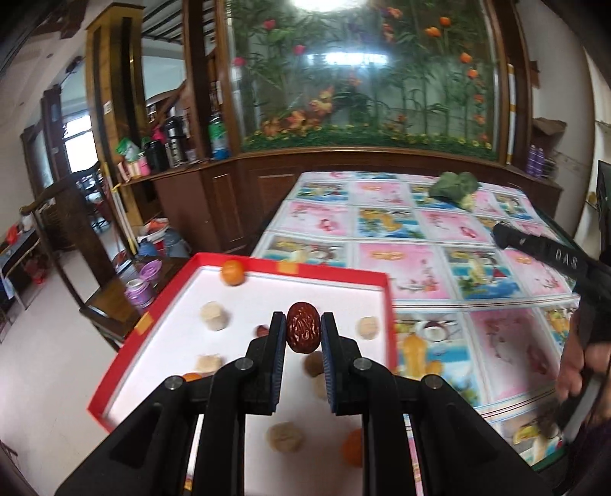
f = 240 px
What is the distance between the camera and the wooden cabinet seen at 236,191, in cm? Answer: 145.2 centimetres
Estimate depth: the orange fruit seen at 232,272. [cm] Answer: 28.2 centimetres
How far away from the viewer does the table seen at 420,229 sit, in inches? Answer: 15.8 inches
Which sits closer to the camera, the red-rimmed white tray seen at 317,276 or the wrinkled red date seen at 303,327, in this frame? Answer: the wrinkled red date
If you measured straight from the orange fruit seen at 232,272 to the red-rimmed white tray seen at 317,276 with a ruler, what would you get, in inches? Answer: 4.1 inches
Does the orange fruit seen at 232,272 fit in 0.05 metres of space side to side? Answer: yep
